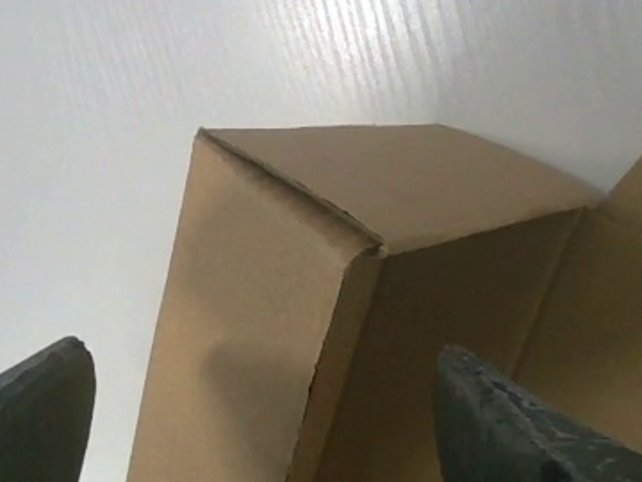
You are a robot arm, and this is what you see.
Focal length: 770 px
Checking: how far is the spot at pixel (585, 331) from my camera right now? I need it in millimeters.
Maybe 208 millimeters.
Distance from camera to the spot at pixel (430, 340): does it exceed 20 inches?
No.
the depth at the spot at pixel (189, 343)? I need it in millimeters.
I'd say 165 millimeters.
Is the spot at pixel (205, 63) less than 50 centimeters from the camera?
Yes.
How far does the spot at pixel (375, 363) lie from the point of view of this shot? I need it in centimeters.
It's roughly 24.7 centimeters from the lens.
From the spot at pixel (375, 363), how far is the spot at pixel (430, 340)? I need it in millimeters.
Around 22 millimeters, point to point.
